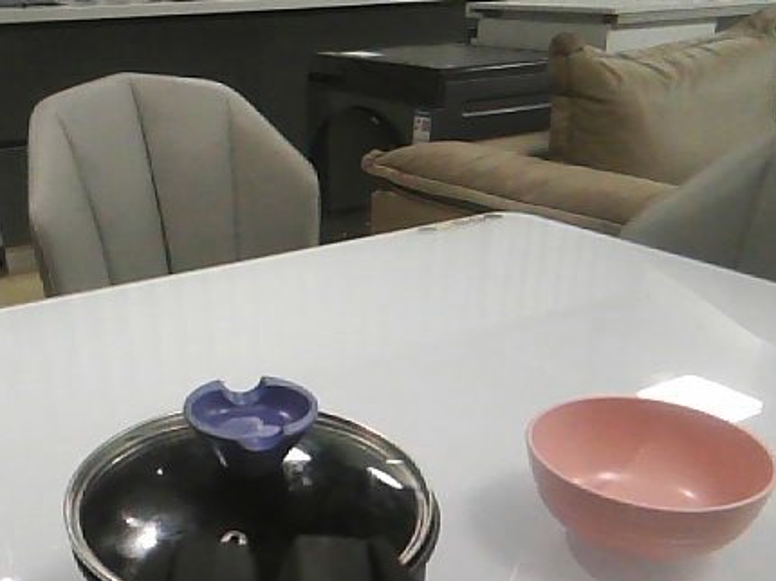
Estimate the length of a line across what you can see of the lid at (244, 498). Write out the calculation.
True span ≈ 17.2 cm
Edges: (65, 507), (429, 489)
Span in the image = sqrt((429 - 65)^2 + (507 - 489)^2) = 364 px
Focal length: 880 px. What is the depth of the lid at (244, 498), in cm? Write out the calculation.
Distance from the camera = focal length * true span / span in the image = 880 * 17.2 / 364 = 41.6 cm
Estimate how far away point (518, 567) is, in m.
0.512
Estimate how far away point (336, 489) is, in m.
0.409
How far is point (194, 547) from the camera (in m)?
0.109
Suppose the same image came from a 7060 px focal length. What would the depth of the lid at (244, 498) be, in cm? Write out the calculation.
Distance from the camera = focal length * true span / span in the image = 7060 * 17.2 / 364 = 333.6 cm
